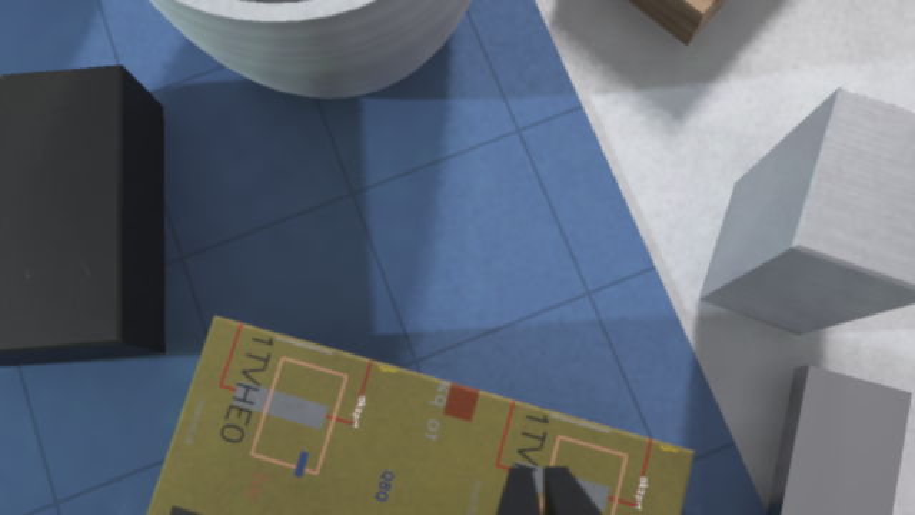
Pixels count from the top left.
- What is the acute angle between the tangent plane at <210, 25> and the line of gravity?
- Around 0°.
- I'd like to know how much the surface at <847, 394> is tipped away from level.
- Around 0°.
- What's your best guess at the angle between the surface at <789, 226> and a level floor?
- Around 90°.
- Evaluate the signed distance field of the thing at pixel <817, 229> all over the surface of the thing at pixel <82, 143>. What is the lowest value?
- Around 15.3 centimeters.
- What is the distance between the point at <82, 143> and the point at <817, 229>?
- Around 17.8 centimeters.
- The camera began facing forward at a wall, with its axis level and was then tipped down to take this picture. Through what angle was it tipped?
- Around 78°.
